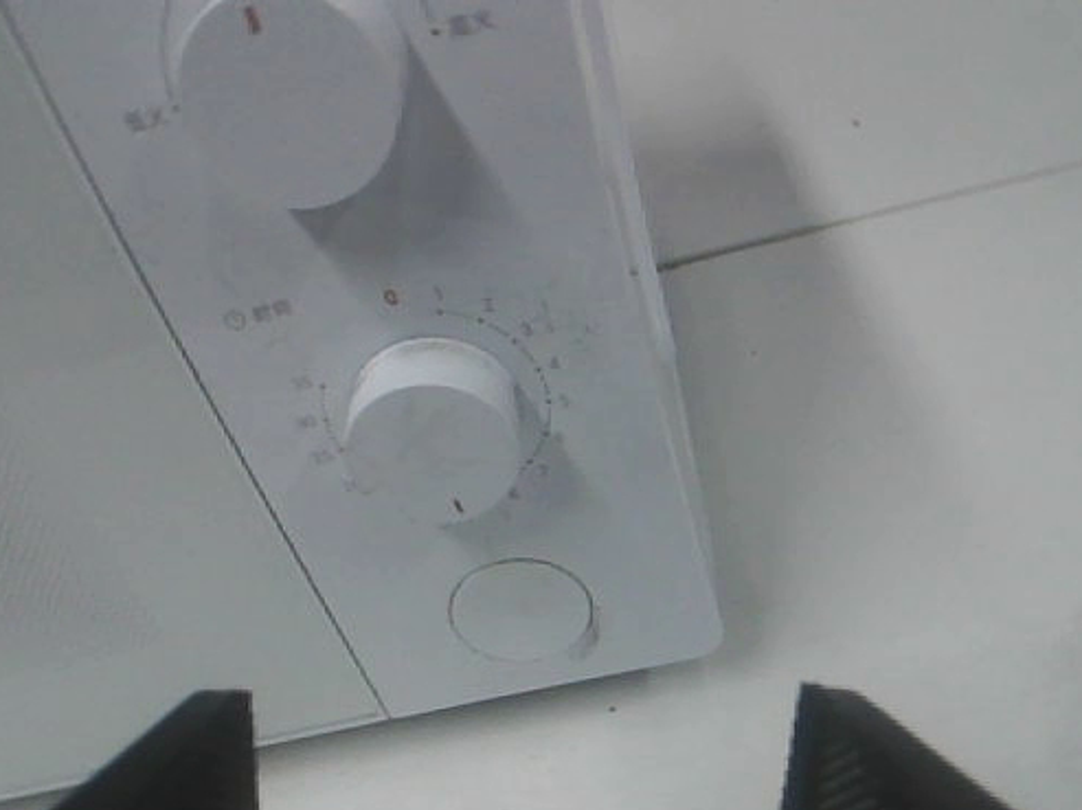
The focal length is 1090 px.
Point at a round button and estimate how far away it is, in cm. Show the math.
Pixel: (523, 611)
Edges: (451, 610), (593, 610)
Apparent span = 593 - 451 = 142 px
Actual span ≈ 3.6 cm
Depth = focal length · actual span / apparent span = 1090 · 3.6 / 142 = 27.6 cm
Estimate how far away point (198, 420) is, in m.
0.24
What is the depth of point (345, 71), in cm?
18.0
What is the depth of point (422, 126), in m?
0.20
